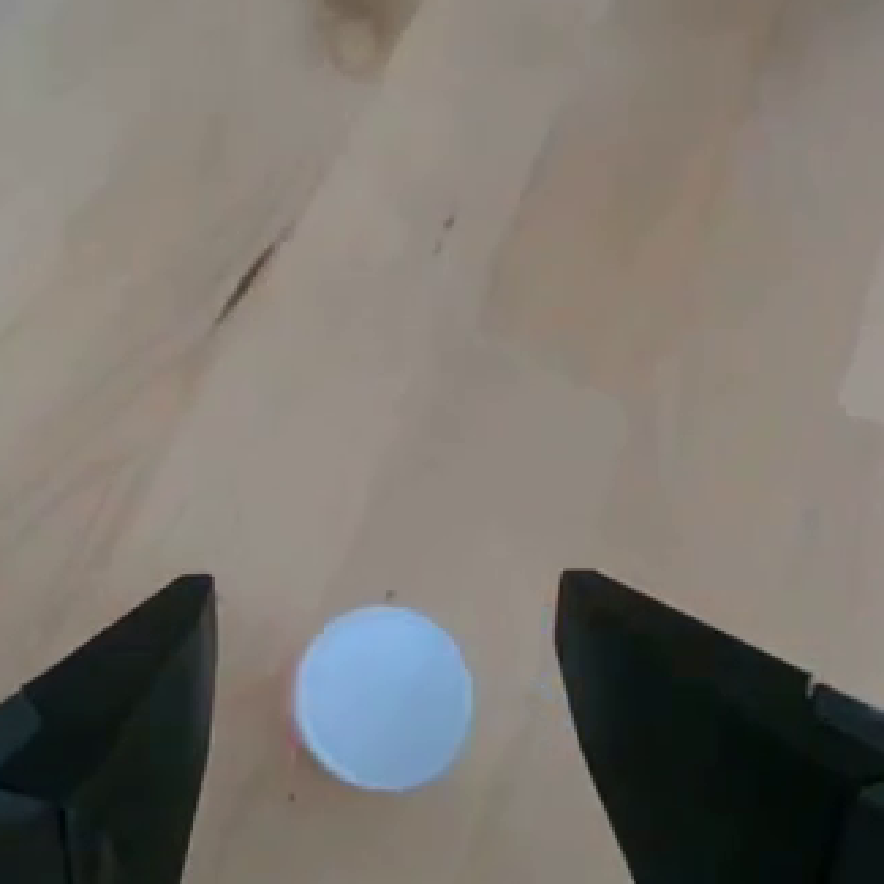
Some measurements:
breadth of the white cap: 0.027 meters.
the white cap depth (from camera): 0.128 meters.
